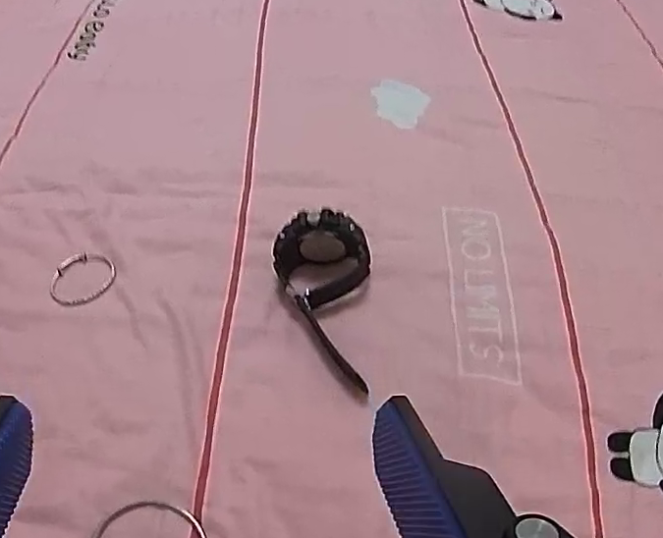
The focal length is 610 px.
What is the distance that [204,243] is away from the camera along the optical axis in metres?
0.46

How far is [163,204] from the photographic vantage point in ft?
1.60

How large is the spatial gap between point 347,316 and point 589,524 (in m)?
0.22

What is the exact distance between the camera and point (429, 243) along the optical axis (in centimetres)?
46.2

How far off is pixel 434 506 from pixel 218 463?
283 mm

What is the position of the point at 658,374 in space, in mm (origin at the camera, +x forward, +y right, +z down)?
(390, 242, 74)

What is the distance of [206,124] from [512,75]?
0.33 meters

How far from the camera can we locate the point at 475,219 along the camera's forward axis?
478 millimetres

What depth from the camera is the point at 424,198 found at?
19.35 inches

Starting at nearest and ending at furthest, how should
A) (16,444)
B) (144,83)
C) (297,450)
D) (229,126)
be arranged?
1. (16,444)
2. (297,450)
3. (229,126)
4. (144,83)

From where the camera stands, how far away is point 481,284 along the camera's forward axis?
437 mm

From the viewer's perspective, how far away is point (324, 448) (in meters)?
0.36

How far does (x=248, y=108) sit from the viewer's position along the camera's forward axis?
1.870 ft

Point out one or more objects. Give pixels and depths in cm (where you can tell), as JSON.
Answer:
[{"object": "black watch", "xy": [323, 252], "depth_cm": 43.8}, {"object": "thin silver hoop", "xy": [82, 279]}]

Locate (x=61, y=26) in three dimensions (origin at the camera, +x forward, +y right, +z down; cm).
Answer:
(69.1, -34.2, -32.4)

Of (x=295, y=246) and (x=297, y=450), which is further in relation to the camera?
(x=295, y=246)

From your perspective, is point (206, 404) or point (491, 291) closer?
point (206, 404)

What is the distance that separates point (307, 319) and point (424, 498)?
30.8 centimetres
